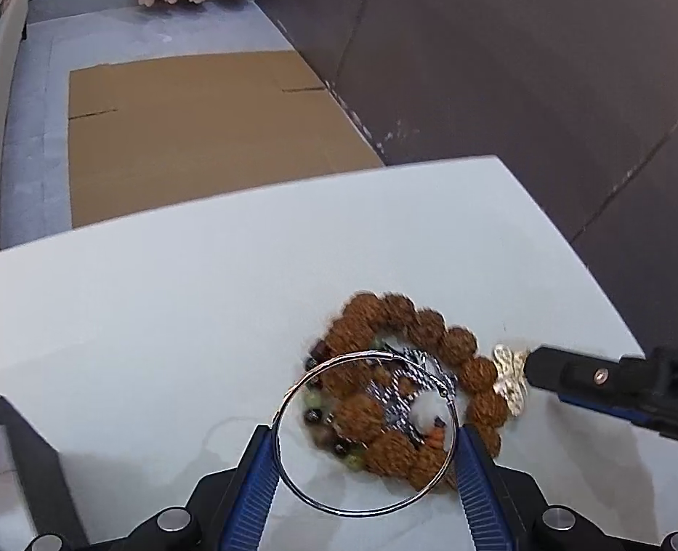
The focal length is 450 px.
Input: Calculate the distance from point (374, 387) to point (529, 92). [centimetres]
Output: Looks like 68 centimetres.
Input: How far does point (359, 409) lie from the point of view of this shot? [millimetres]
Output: It's about 161 millimetres away.
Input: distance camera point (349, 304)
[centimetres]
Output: Close to 19 centimetres.
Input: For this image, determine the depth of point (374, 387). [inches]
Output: Close to 7 inches.
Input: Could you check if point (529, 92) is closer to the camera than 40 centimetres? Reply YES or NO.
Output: NO
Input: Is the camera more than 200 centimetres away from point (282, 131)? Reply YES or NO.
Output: NO
